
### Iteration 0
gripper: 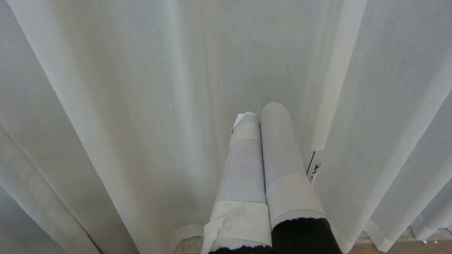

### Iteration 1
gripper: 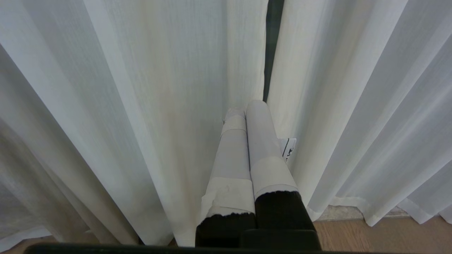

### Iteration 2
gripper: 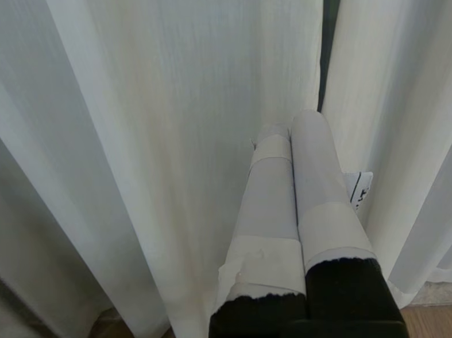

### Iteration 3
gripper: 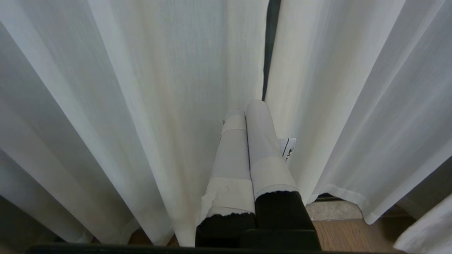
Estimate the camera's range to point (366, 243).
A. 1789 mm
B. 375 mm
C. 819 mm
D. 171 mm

C

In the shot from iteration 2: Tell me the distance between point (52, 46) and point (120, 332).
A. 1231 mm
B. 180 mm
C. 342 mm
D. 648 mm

D

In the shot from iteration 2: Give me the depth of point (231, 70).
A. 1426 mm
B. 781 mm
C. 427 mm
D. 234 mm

C

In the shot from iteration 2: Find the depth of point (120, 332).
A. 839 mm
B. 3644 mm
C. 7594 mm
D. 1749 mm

A

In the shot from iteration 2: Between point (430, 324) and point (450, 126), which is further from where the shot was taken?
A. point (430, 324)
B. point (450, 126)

A

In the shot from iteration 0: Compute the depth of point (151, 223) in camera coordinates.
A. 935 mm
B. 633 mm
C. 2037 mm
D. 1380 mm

B

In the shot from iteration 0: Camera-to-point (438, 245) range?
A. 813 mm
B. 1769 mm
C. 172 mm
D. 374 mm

A

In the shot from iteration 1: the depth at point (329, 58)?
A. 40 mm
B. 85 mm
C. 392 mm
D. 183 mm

C

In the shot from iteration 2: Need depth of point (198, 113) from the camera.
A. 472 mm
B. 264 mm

A

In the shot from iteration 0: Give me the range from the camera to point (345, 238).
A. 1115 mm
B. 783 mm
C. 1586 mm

B

